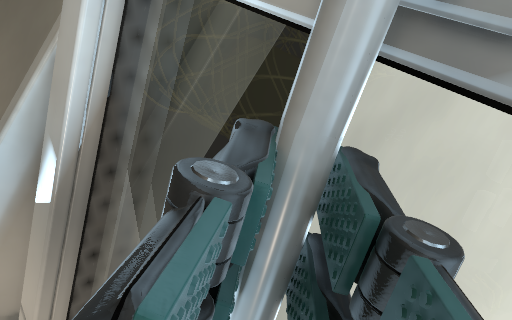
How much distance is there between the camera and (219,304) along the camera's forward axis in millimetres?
102

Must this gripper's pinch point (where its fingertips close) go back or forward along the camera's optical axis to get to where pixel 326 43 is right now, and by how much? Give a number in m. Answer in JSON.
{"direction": "back", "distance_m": 0.021}

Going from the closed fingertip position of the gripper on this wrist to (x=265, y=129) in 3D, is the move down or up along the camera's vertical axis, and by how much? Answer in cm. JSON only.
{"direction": "up", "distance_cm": 2.9}

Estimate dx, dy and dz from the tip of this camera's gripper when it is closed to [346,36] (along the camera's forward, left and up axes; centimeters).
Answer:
(-2.3, -1.3, 4.9)

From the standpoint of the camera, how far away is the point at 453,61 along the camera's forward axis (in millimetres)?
135

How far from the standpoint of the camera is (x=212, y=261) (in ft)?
0.239

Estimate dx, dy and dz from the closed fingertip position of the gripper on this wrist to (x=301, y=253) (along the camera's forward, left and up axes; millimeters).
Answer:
(11, -6, -7)

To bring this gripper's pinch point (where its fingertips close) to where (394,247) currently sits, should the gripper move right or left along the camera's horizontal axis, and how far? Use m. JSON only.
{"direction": "right", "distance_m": 0.019}

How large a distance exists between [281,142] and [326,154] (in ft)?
0.039

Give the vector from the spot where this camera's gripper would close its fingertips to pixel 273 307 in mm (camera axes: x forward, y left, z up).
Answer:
(8, 2, -22)

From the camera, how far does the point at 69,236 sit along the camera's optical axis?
491mm

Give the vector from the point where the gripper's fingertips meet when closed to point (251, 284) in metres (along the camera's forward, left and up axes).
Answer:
(0.004, 0.009, -0.014)

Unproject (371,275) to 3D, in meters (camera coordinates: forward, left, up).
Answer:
(0.090, -0.023, -0.023)

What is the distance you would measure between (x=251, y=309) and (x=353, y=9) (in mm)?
87

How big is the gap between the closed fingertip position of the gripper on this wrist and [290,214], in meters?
0.009

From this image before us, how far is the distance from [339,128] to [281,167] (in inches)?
0.70

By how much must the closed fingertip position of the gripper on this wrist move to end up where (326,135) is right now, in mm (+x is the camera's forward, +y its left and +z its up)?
(-15, -10, 27)

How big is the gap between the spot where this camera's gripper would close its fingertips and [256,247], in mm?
8

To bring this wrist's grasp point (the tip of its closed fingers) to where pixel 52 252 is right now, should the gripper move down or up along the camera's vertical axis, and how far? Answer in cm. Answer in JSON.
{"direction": "down", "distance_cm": 7.7}

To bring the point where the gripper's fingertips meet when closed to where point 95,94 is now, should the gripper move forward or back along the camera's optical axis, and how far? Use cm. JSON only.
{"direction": "forward", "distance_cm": 30.9}
